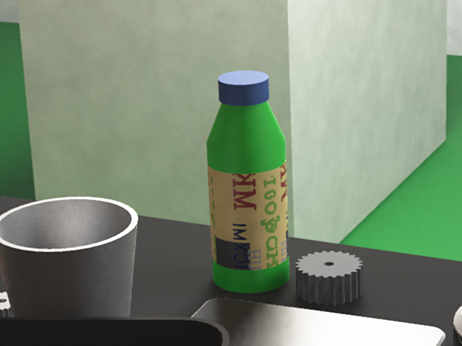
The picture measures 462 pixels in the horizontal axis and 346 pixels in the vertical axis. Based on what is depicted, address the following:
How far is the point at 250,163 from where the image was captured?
2.787ft

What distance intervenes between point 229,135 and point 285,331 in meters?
0.12

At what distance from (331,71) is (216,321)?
1.63 meters

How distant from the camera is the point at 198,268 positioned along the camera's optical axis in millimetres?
916

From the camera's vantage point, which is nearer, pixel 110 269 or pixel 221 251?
pixel 110 269

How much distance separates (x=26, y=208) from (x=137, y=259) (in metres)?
0.15

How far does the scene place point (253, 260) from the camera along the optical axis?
34.26 inches

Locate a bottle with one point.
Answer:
(247, 187)

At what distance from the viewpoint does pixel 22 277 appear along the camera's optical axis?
0.75 metres

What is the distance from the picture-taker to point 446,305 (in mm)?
850

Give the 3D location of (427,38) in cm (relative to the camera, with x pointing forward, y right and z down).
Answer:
(286.7, 38.9, -26.6)

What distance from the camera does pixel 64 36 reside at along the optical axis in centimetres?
242.8

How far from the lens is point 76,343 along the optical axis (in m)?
0.75

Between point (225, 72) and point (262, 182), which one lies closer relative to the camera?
point (262, 182)

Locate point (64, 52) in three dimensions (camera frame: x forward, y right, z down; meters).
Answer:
(2.439, -0.280, -0.202)

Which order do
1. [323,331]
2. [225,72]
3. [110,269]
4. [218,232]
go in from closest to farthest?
[110,269] < [323,331] < [218,232] < [225,72]

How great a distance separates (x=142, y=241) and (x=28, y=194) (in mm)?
1925

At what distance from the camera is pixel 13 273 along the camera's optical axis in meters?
0.75
